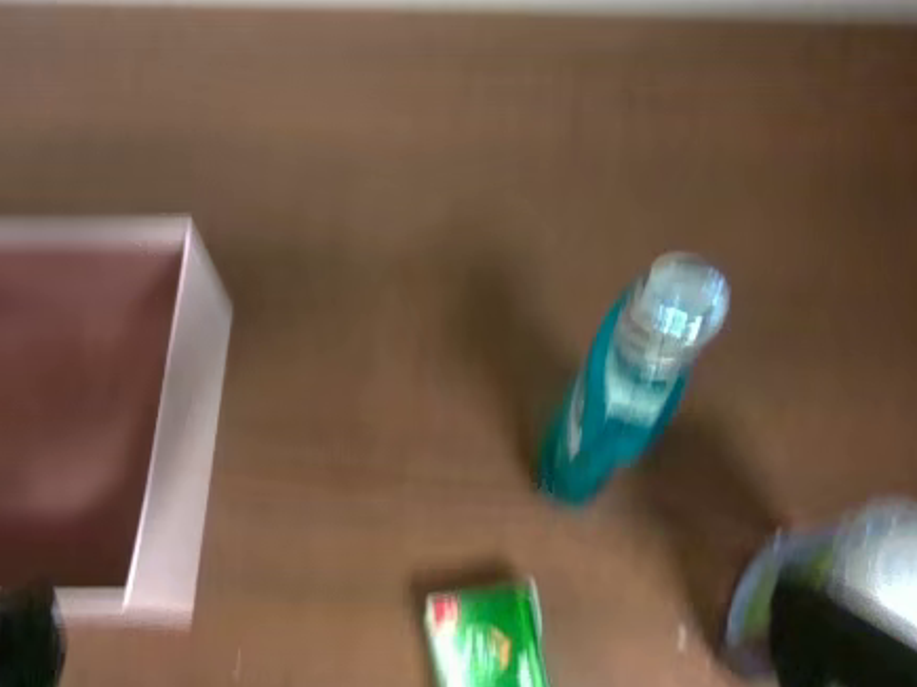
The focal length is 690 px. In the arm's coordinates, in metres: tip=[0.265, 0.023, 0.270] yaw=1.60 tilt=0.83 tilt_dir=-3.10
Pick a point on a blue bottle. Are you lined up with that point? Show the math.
Blue bottle: pixel (662, 321)
Where the gripper would land if it went straight down: (400, 651)
Error right in the picture ≈ 0.092 m
Error up in the picture ≈ 0.105 m
Picture right, in the arm's axes = (cos(yaw), sin(yaw)) = (cos(1.60), sin(1.60)) = (-0.029, 1.000)
Picture up, in the arm's axes = (-sin(yaw), cos(yaw)) = (-1.000, -0.029)
Move = error right · picture right + error up · picture up = 0.092 · (-0.029, 1.000) + 0.105 · (-1.000, -0.029) = (-0.108, 0.089) m
New position = tip + move = (0.265, 0.023) + (-0.108, 0.089) = (0.157, 0.112) m
Distance to move = √((-0.108)² + 0.089²) = 0.140 m
Lined up (within 0.02 m)? 0.140 ≥ 0.02, so no
